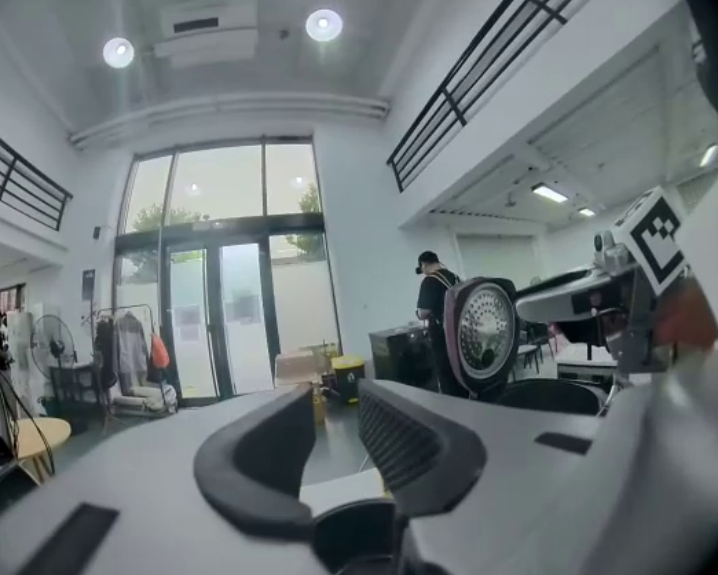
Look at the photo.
Query: The raised lid located at <483, 332> is how far from the camera?
Result: 47 centimeters or so.
Query: how far away is the spot at pixel <251, 378> from the camera in this shot
Result: Its depth is about 256 centimeters.
Query: please estimate depth for the spot at pixel <223, 345>
Result: Maybe 248 centimeters.
Query: how far is it the spot at pixel <376, 187> to the raised lid located at <483, 332>
Result: Best guess: 332 centimeters.
Query: Say whether the spot at pixel <242, 293> sits closer to the lens than the spot at pixel <376, 187> does.
Result: Yep
Query: If you stretched a string from the spot at pixel <242, 293> straight to the spot at pixel <343, 372>, how long would it be?
Result: Just about 175 centimeters.
Query: What is the Euclidean distance between the spot at pixel <253, 352> and the spot at pixel <223, 345>?
Result: Best guess: 44 centimeters.
Query: Depth of the spot at pixel <253, 352> from the viewer?
Result: About 262 centimeters.
